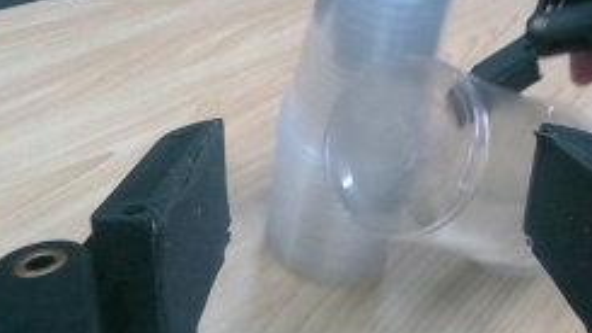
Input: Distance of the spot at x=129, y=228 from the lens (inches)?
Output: It's 2.8 inches away.
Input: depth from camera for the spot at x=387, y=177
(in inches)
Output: Roughly 5.5 inches.
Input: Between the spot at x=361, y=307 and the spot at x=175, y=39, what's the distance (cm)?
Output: I get 27.1 centimeters.
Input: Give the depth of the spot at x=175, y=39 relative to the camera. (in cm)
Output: It's roughly 43.2 centimeters from the lens.
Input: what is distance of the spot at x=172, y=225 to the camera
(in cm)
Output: It's about 7.6 centimeters away.
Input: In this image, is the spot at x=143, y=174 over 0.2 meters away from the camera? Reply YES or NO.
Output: NO.
